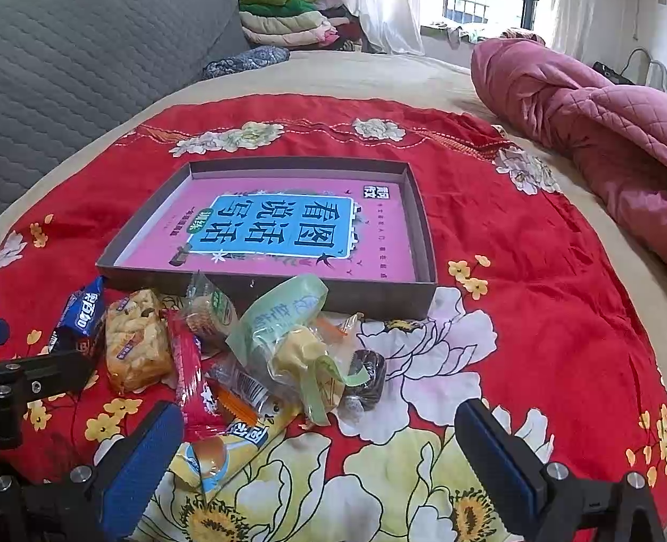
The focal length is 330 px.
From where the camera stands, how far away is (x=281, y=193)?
38.5cm

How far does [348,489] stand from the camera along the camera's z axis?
0.487ft

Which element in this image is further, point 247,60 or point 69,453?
point 247,60

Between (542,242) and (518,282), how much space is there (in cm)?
8.6

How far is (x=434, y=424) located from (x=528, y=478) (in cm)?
12.5

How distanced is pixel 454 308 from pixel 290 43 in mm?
1873

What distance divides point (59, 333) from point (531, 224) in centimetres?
49.2

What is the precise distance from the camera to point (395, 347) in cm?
22.7

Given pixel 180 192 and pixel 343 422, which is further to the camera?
pixel 180 192

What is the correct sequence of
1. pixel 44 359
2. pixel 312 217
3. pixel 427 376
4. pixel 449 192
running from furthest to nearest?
1. pixel 449 192
2. pixel 312 217
3. pixel 427 376
4. pixel 44 359

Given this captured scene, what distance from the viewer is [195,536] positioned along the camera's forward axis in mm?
124

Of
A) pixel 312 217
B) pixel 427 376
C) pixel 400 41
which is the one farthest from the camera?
pixel 400 41

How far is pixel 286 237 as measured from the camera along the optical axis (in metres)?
0.318

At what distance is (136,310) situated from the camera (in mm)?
220

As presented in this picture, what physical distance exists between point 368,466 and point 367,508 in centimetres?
2.5

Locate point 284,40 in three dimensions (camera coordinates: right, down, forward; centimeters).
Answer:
(-25.8, -132.6, 151.5)

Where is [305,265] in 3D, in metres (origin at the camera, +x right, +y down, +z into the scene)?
(-0.025, -0.004, 0.287)

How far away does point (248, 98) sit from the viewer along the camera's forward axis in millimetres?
675

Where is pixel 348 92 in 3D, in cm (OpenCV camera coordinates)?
(4.3, -47.5, 77.5)

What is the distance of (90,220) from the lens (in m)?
0.349

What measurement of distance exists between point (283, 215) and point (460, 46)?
2851mm

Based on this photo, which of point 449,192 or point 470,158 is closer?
point 449,192

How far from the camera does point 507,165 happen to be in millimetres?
469
